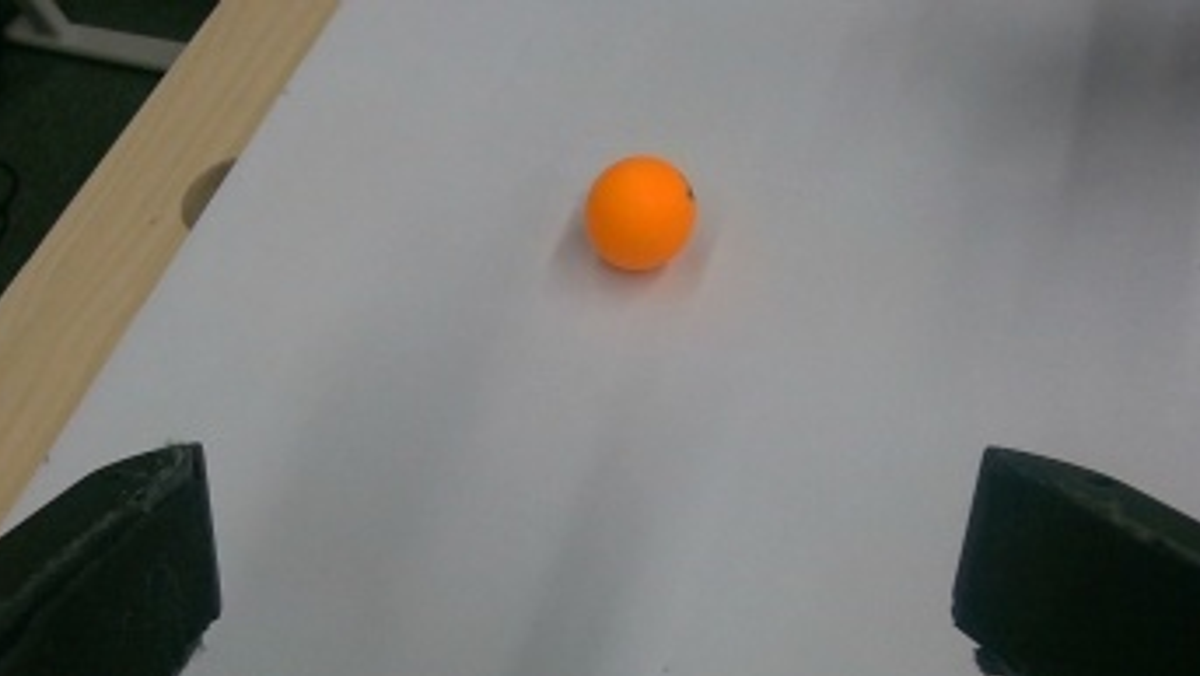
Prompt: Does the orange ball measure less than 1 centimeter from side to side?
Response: no

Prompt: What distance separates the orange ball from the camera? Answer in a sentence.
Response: Its depth is about 26.5 centimeters.

